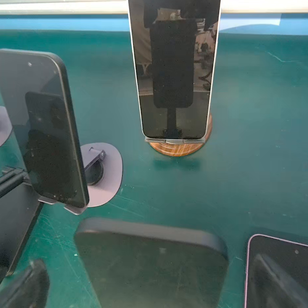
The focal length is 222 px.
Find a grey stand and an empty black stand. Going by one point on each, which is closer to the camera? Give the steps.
Grey stand: at (100, 175), depth ≈ 28.7 cm
Empty black stand: at (153, 289), depth ≈ 12.0 cm
Compare the depths: 12.0 < 28.7
Closer: empty black stand
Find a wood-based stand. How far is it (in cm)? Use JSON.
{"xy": [181, 149], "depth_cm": 28.0}
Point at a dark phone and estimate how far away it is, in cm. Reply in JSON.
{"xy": [46, 124], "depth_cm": 19.2}
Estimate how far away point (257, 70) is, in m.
0.323
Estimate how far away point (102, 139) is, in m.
0.315
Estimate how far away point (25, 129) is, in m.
0.204
